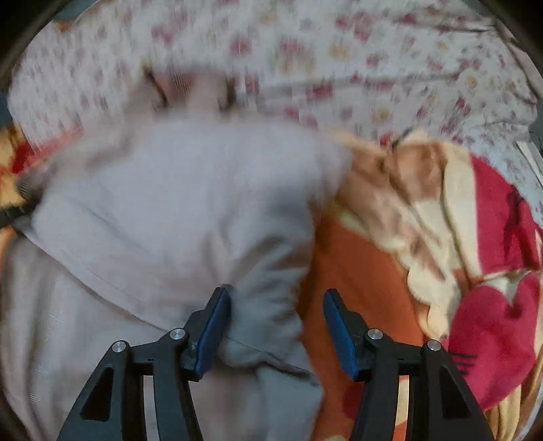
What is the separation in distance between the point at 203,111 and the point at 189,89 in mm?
49

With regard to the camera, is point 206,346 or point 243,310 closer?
point 206,346

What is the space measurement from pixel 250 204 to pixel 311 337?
9.1cm

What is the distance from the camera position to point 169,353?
0.189ft

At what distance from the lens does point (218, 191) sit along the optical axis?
0.127m

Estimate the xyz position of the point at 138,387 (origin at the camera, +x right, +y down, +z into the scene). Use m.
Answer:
(-0.051, 0.061, 0.047)

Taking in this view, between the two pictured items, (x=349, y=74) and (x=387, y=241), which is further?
(x=349, y=74)

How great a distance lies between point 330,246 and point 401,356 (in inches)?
4.11

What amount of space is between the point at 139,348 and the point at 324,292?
11.7 centimetres

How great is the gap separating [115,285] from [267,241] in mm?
99

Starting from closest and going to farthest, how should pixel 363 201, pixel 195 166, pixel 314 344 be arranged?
pixel 314 344 < pixel 195 166 < pixel 363 201

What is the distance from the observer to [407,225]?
0.172m

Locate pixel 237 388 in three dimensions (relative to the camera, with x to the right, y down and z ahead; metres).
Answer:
(-0.020, 0.094, 0.089)

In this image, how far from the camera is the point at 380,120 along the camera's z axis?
0.226 metres

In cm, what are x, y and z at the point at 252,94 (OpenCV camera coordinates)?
(-2.4, -15.7, 22.6)

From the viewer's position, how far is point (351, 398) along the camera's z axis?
0.297 feet

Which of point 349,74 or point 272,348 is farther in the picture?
point 349,74

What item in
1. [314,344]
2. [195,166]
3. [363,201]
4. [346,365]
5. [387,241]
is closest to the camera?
[346,365]

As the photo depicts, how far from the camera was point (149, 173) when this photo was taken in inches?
5.61

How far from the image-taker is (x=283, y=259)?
0.114m

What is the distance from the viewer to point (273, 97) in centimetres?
22.7

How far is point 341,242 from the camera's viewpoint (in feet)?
0.524
